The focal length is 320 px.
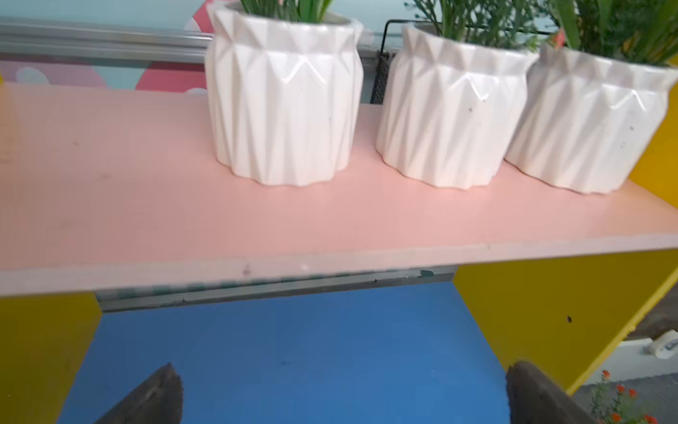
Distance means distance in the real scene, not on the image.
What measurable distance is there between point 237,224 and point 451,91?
13.4 cm

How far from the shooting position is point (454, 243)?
6.69 inches

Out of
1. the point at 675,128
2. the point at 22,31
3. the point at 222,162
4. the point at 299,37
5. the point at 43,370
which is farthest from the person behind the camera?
the point at 22,31

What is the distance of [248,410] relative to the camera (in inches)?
13.50

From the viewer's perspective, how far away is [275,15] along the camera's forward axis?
16.8 cm

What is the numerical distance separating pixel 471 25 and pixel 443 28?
0.050 feet

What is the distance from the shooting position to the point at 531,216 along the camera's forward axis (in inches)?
7.84

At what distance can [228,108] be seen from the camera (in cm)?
17.5

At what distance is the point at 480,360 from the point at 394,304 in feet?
0.41

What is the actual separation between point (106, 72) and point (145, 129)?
28.8 cm

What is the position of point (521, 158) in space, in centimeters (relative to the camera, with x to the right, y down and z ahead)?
(13.8, -3.8, 24.2)

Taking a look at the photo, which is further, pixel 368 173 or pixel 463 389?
pixel 463 389

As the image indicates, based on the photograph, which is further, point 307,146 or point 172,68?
point 172,68

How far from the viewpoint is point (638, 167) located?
9.99 inches

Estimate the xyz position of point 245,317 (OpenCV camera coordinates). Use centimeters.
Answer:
(-12.1, 12.7, 42.7)

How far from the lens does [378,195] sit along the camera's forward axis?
0.20 metres

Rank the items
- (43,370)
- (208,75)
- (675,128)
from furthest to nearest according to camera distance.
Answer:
(43,370) → (675,128) → (208,75)

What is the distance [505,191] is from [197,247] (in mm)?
193

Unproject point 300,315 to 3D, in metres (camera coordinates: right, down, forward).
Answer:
(-0.051, 0.129, 0.438)

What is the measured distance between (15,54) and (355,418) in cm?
55.9

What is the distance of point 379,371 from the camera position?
15.38 inches

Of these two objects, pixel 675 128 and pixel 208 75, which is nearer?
pixel 208 75

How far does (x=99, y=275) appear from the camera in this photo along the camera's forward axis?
133 millimetres
